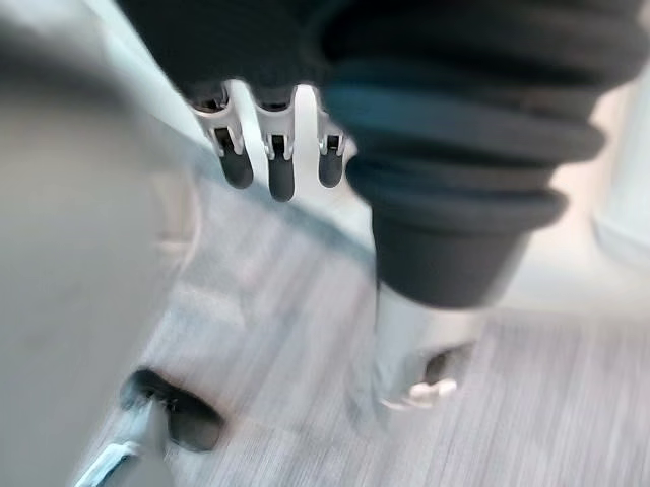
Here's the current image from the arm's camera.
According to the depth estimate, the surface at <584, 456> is 75 cm from the camera.
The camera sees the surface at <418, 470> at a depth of 61 cm.
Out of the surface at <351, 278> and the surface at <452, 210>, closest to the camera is the surface at <452, 210>.
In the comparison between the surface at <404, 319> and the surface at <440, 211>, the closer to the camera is the surface at <440, 211>.
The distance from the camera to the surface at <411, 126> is 6 cm.
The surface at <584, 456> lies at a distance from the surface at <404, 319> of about 102 cm.
